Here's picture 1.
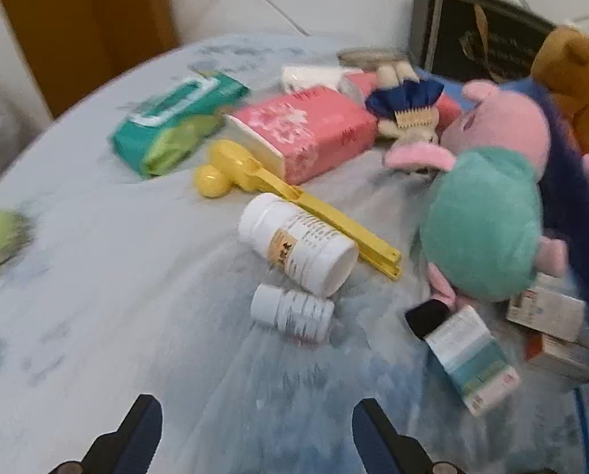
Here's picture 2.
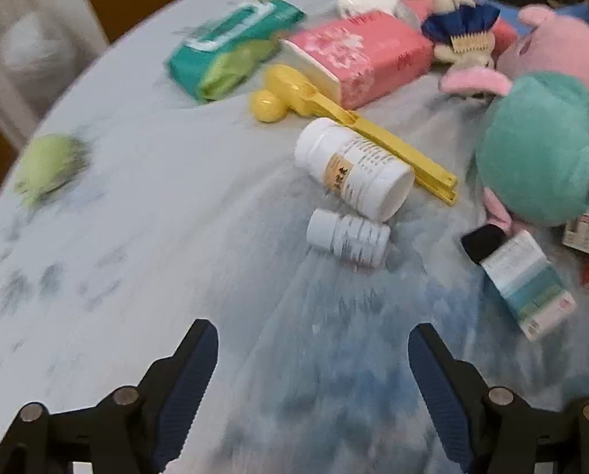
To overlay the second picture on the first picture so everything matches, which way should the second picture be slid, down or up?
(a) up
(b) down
b
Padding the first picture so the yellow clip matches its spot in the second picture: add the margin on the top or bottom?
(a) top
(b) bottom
b
